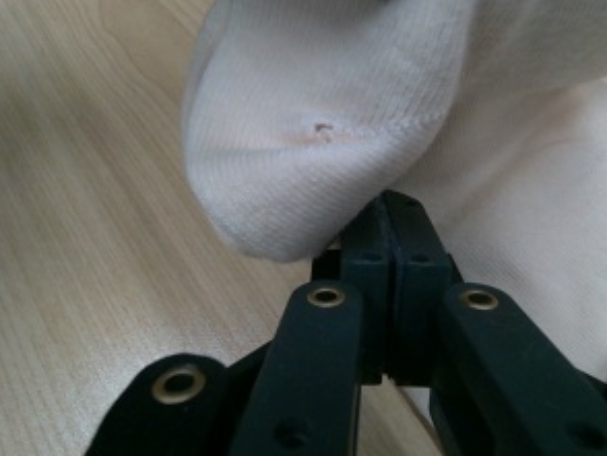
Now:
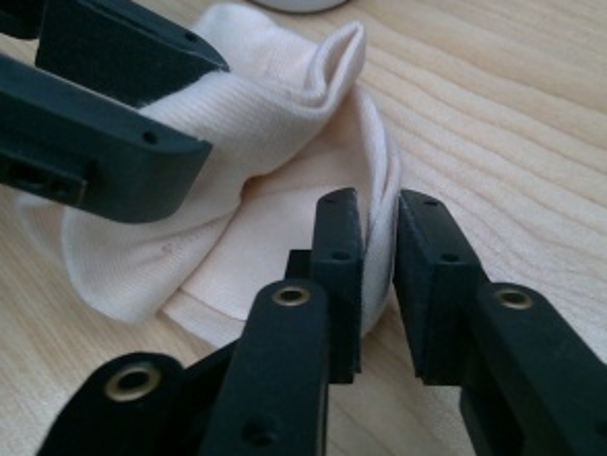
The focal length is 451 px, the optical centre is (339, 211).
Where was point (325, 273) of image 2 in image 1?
on the gripper
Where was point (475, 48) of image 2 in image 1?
out of view
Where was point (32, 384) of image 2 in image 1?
out of view
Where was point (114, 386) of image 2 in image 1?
on the gripper
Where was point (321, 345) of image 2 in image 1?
on the gripper
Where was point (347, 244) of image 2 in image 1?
on the gripper
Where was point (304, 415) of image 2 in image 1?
on the gripper
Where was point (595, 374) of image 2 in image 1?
on the gripper
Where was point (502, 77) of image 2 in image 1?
out of view
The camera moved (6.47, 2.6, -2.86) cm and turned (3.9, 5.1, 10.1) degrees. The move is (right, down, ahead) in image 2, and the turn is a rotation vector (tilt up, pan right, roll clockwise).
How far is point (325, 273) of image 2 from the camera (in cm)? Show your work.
In image 1: it moves with the camera, so can't triangulate
Depth by eye ≈ 7.0 cm
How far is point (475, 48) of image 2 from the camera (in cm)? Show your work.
In image 1: out of view, so can't triangulate
Depth by eye ≈ 16.2 cm
